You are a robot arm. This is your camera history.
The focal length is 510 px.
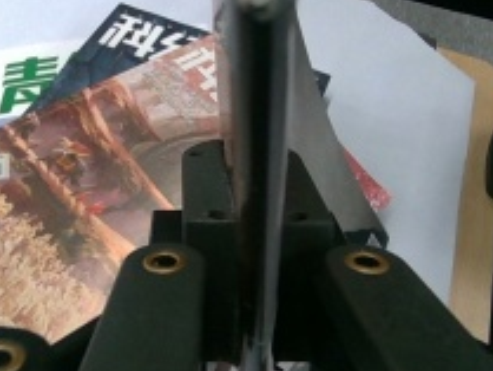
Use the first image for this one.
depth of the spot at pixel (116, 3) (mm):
458
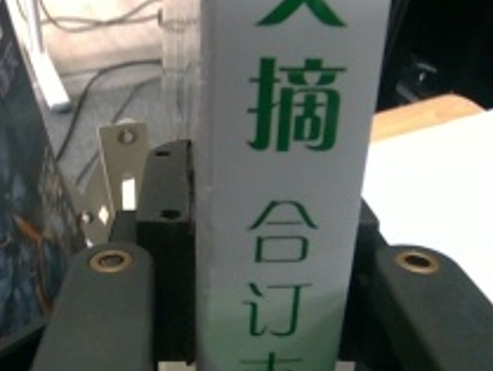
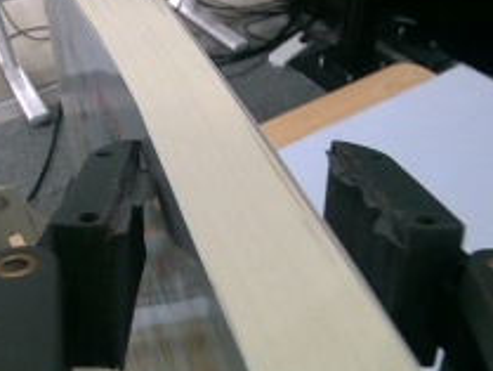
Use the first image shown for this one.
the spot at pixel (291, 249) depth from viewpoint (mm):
86
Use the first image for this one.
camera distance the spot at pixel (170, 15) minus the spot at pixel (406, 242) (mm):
108
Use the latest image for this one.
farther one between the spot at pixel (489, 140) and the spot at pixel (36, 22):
spot at pixel (36, 22)
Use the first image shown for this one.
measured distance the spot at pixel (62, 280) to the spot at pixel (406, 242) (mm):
221
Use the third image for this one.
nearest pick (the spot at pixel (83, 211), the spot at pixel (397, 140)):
spot at pixel (83, 211)
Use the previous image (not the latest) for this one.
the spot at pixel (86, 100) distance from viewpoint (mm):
1665
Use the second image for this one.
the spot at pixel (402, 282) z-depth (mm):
75
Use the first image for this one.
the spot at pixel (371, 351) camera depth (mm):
63
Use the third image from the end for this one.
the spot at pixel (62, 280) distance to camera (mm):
267
